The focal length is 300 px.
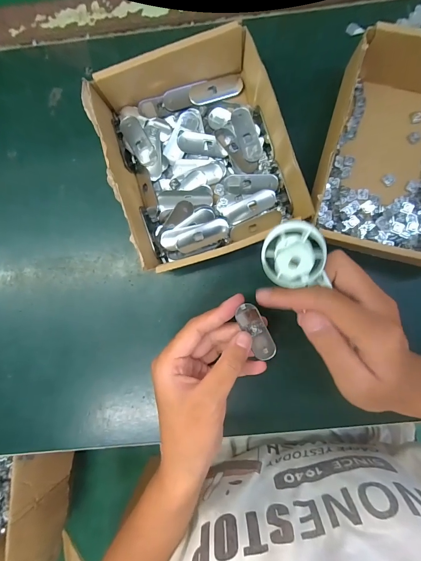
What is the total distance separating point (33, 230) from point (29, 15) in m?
0.203

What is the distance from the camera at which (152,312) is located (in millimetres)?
298

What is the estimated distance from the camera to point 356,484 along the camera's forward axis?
24.6 cm

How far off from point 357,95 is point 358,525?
353 millimetres

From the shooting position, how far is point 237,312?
236 millimetres

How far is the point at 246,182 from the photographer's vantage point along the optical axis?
28.3 centimetres

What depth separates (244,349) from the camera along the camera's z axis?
0.754 feet

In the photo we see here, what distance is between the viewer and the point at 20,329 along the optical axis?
30.2cm

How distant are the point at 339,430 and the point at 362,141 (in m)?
0.343

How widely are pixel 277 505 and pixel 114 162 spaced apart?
0.316m

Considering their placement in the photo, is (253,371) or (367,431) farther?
(367,431)

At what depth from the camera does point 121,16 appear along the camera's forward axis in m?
0.287

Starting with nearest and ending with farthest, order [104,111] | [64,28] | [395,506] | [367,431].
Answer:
[395,506] → [104,111] → [64,28] → [367,431]

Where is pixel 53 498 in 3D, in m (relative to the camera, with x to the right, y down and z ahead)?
(-0.433, 0.603, 0.836)

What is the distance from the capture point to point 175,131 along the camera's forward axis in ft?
0.922

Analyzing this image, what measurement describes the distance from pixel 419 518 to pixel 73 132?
1.406ft

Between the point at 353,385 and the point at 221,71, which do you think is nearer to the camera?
the point at 353,385

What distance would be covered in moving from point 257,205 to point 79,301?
0.641ft

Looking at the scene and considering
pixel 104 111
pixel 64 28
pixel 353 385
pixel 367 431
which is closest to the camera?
pixel 353 385

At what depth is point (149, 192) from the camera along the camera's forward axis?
27.8 centimetres

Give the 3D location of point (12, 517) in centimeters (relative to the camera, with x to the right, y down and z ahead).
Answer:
(-46.2, 55.3, 70.5)

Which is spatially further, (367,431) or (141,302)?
(367,431)

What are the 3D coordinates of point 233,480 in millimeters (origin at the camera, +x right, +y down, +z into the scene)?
(22, 193, 292)
